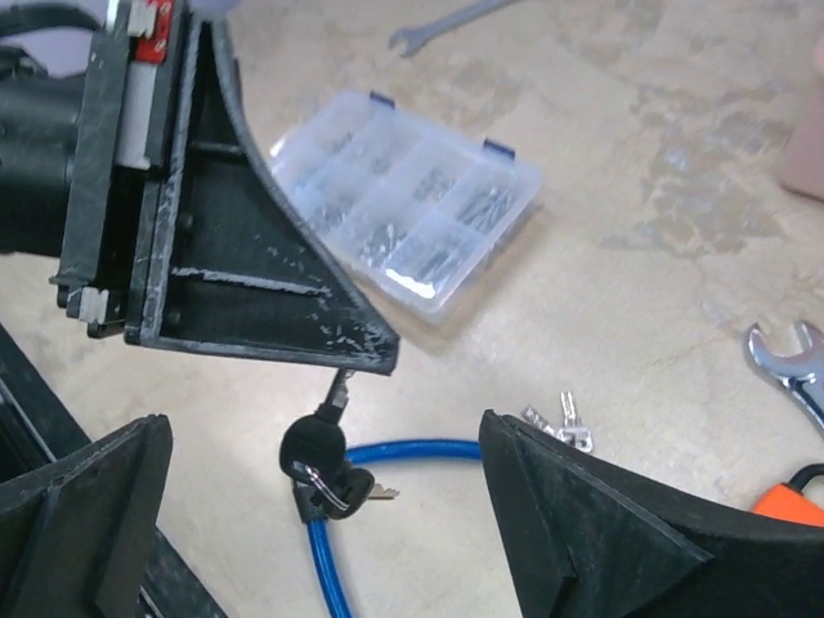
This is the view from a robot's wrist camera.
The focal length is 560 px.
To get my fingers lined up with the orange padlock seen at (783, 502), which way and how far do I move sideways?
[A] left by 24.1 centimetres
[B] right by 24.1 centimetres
[B] right by 24.1 centimetres
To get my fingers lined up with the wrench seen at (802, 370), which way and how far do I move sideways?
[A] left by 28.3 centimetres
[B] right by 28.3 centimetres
[B] right by 28.3 centimetres
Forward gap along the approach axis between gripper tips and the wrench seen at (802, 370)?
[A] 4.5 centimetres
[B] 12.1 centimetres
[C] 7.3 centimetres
[B] 12.1 centimetres
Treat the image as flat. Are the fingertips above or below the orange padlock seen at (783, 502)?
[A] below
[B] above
[B] above
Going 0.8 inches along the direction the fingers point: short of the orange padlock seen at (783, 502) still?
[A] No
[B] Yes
[B] Yes
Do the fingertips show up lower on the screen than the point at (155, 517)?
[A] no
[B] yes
[A] no
